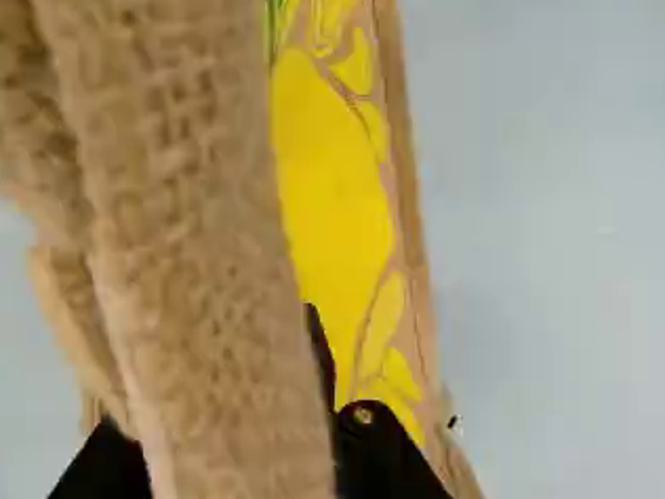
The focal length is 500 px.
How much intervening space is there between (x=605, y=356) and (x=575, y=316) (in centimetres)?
14.1

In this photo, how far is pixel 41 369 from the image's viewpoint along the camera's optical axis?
4.841 ft

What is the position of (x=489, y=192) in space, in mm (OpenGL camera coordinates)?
(385, 151, -1346)

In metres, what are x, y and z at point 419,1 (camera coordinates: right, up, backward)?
(0.205, 0.599, -1.197)

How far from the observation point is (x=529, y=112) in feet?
4.222

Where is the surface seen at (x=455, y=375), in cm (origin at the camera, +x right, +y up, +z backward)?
(32.2, -33.9, -149.4)

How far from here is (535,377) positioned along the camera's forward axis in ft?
4.940

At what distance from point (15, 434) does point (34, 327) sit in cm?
42.2

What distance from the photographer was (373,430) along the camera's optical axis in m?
0.127

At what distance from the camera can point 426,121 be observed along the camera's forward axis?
1281 millimetres

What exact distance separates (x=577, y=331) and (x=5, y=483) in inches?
72.45

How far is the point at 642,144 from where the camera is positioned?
1.319 m

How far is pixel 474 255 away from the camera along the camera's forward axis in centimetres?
139.7

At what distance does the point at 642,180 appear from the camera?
1.346 metres

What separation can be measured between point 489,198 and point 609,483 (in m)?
0.896

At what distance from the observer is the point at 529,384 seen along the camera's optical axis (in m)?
1.511
